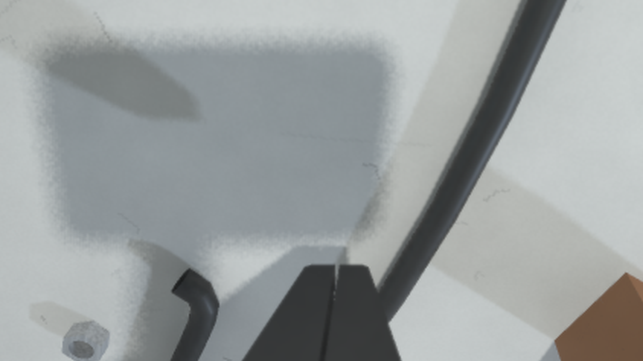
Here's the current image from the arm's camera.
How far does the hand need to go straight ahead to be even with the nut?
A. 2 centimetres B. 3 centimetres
A. 2 centimetres
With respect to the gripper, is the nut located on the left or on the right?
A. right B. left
B. left
